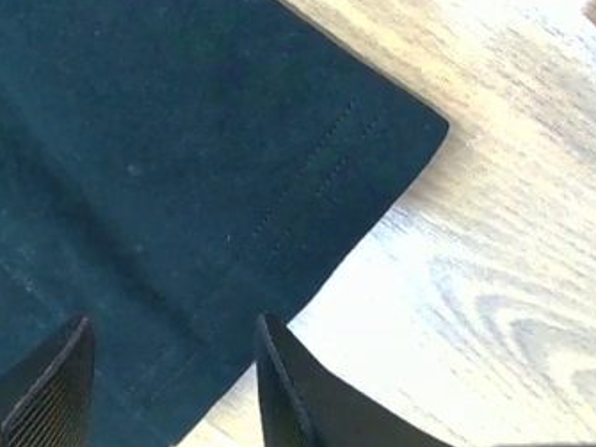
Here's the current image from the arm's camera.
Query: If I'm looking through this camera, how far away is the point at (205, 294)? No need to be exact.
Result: 20 centimetres
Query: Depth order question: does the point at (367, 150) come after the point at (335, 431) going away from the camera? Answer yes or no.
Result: yes
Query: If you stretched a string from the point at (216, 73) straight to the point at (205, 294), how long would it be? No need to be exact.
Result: 6 centimetres
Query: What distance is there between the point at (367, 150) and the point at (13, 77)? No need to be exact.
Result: 10 centimetres
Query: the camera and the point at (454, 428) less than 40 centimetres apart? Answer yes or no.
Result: yes
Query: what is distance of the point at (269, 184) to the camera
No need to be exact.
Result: 19 centimetres
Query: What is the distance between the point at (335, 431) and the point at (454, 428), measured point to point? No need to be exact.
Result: 13 centimetres
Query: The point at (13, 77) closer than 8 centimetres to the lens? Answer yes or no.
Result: no
